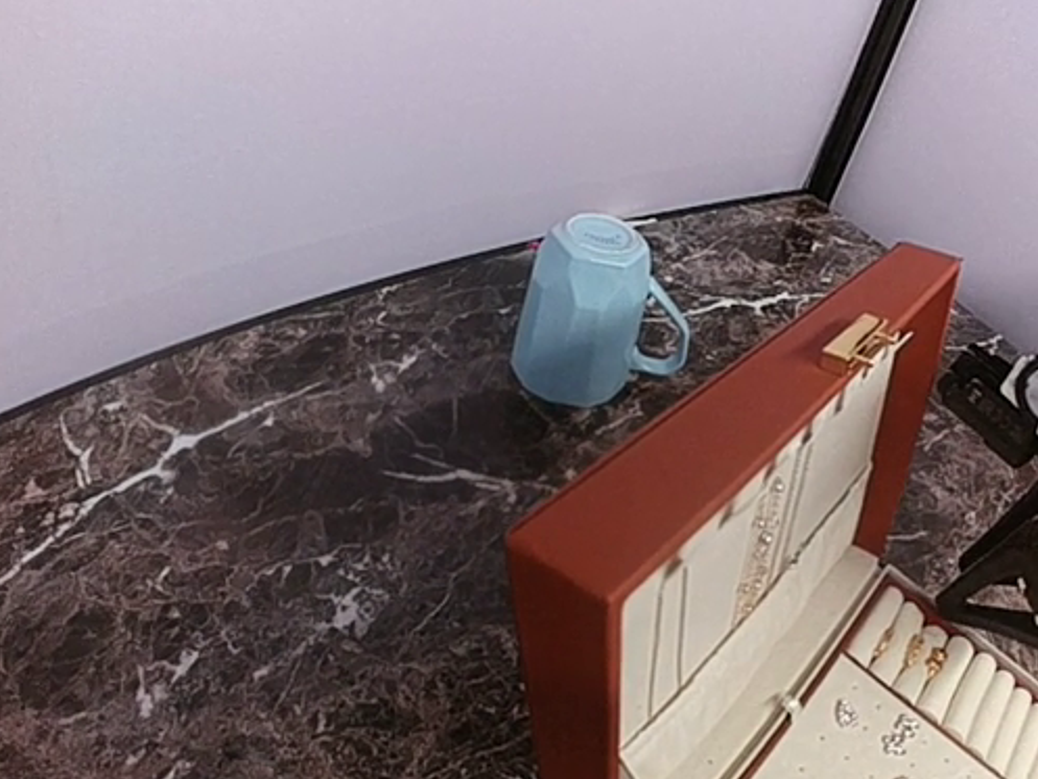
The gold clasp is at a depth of 19.7 centimeters.
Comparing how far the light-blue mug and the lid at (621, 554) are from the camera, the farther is the light-blue mug.
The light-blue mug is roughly 10.4 centimeters across.
